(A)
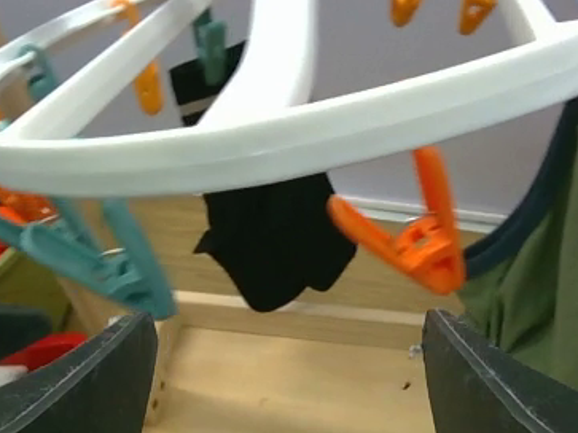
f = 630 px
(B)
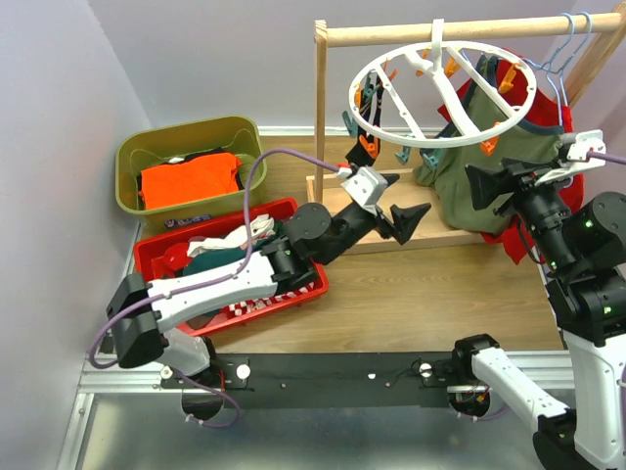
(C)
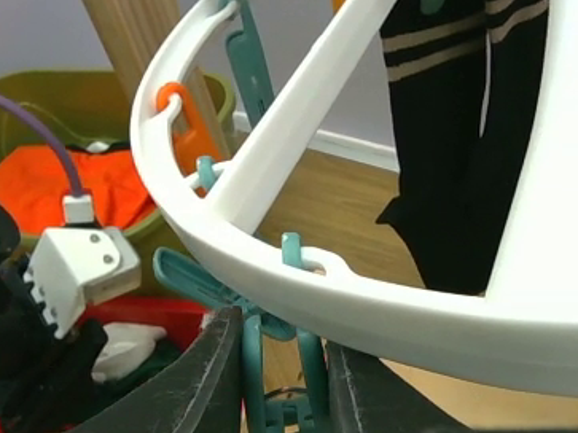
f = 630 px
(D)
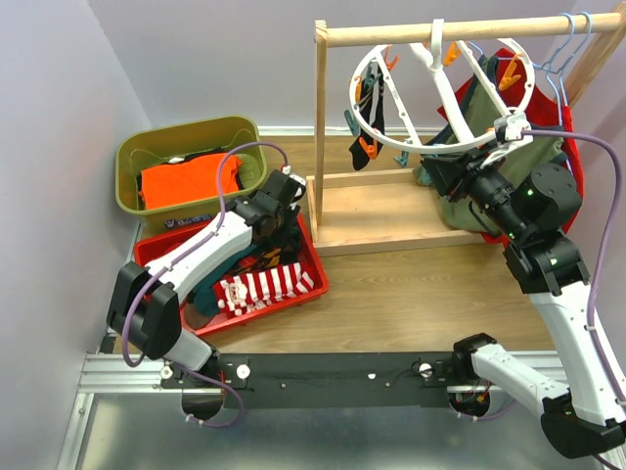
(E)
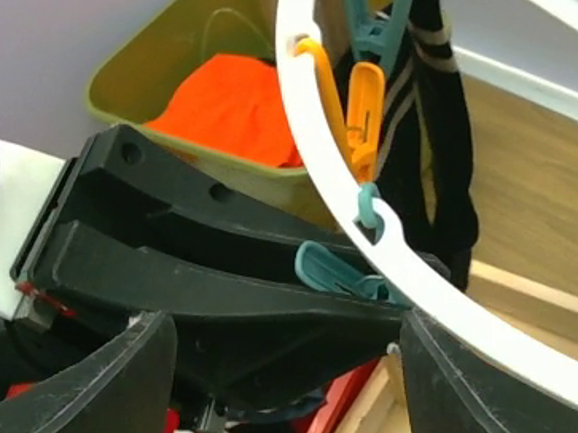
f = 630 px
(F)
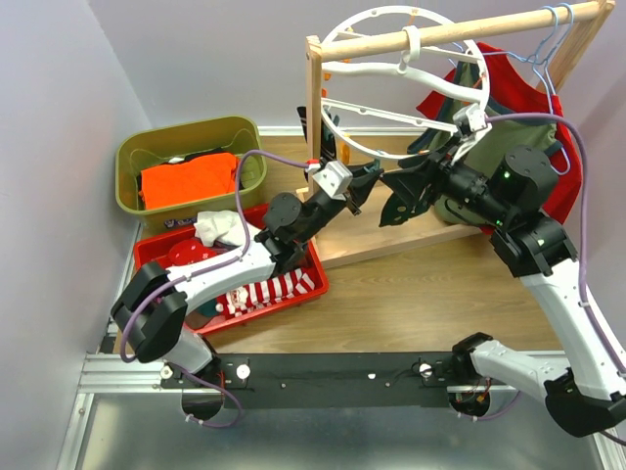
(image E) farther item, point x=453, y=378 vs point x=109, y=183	point x=109, y=183
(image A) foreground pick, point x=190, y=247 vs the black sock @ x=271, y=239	the black sock @ x=271, y=239
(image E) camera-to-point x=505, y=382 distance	9.5 centimetres
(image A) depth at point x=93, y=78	24.0 centimetres
